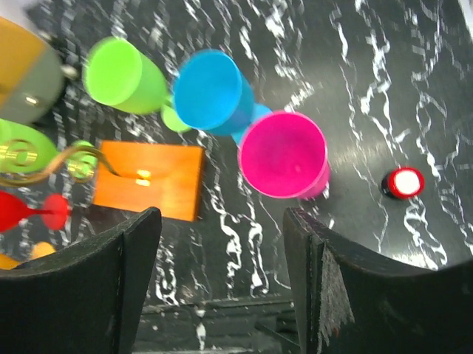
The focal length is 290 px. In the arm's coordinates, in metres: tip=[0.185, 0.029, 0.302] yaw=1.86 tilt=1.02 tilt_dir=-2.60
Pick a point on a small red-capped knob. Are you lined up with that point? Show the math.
Small red-capped knob: at (403, 184)
Going straight down, the gripper lands at: (303, 208)
Gap right in the picture ≈ 0.120 m
Gap up in the picture ≈ 0.027 m
Picture right, in the arm's axes = (cos(yaw), sin(yaw)) = (cos(1.86), sin(1.86)) = (-0.285, 0.958)
Picture up, in the arm's axes = (-sin(yaw), cos(yaw)) = (-0.958, -0.285)
Move = gap right × picture right + gap up × picture up = 0.120 × (-0.285, 0.958) + 0.027 × (-0.958, -0.285) = (-0.060, 0.107) m
Target = tip + move = (0.185, 0.029) + (-0.060, 0.107) = (0.125, 0.136) m
Length of the move = √((-0.060)² + 0.107²) = 0.123 m
Lined up (within 0.02 m)? 0.123 ≥ 0.02, so no
